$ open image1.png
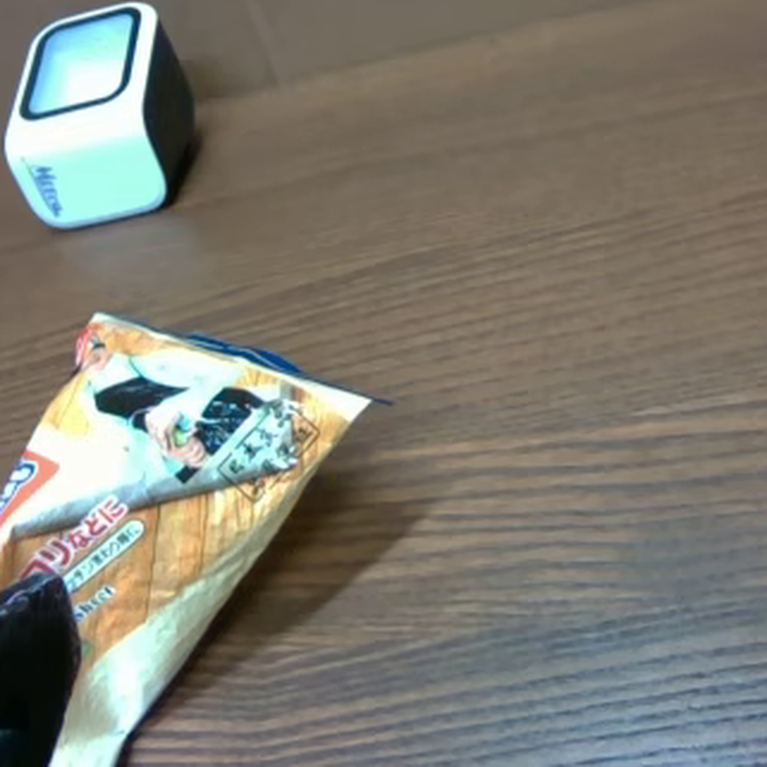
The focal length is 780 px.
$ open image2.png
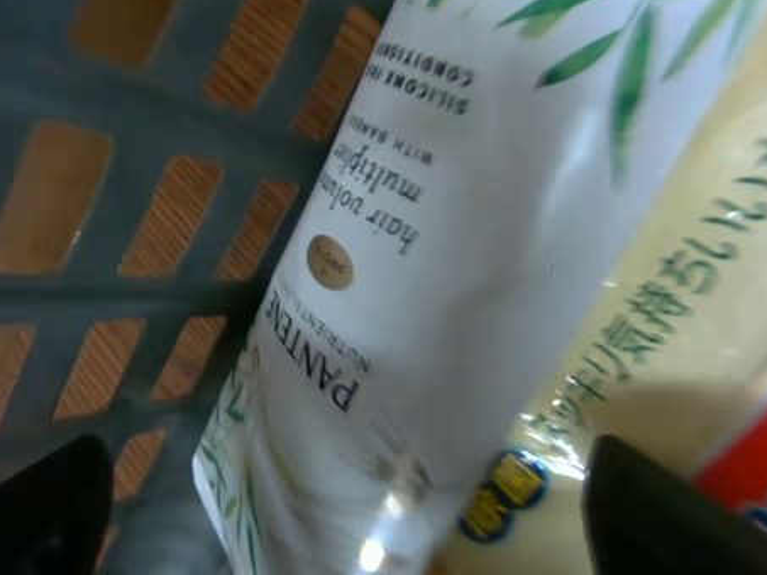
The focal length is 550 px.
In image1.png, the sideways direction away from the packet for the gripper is right.
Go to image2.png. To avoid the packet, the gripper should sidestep left.
